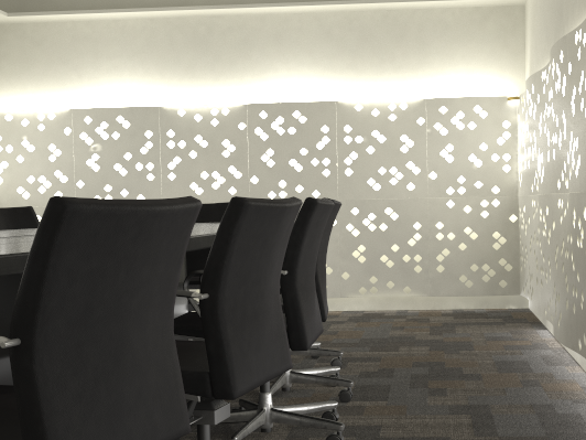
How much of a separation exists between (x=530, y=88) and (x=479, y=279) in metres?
1.52

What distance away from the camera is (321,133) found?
21.3 ft

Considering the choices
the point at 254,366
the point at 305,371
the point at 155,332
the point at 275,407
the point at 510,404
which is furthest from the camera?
the point at 305,371

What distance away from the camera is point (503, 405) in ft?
11.3

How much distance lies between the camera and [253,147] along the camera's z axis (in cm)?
658

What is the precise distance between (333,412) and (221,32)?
4.05 meters

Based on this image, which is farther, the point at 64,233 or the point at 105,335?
the point at 105,335

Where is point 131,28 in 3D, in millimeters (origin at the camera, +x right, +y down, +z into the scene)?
(-1094, -1304, 6822)

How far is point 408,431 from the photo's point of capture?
10.2ft

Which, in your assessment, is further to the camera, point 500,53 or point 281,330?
point 500,53

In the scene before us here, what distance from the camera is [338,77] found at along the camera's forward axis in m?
6.63

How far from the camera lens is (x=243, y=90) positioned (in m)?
6.72

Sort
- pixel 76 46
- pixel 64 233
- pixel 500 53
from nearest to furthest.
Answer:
pixel 64 233 < pixel 500 53 < pixel 76 46

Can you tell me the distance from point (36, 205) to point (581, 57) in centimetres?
421

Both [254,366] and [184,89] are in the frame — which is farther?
[184,89]

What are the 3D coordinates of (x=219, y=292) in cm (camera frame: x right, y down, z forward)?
(-16, 16, 215)

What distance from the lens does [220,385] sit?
2155 millimetres

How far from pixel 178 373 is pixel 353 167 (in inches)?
186

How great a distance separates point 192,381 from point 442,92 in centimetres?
468

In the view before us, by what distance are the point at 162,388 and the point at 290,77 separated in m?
5.07

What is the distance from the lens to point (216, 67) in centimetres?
675

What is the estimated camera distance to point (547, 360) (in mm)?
4365

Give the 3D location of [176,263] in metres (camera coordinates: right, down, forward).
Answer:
(-0.21, 0.08, 1.81)
